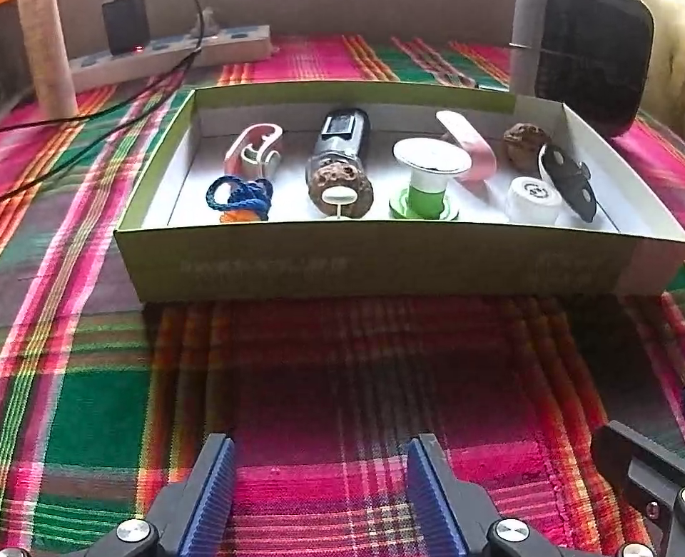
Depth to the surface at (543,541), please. 6.7 centimetres.
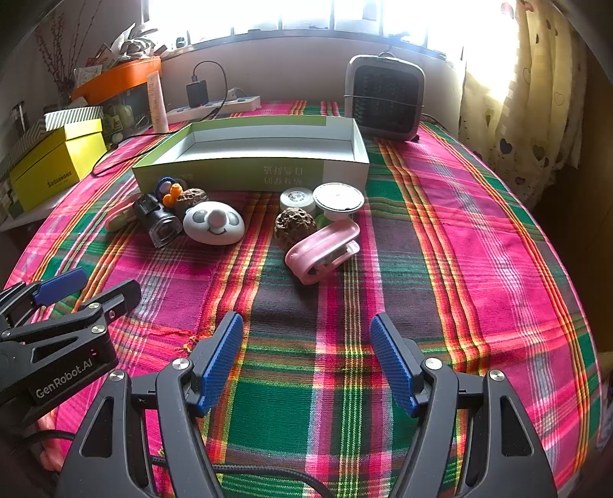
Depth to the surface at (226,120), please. 28.3 centimetres.
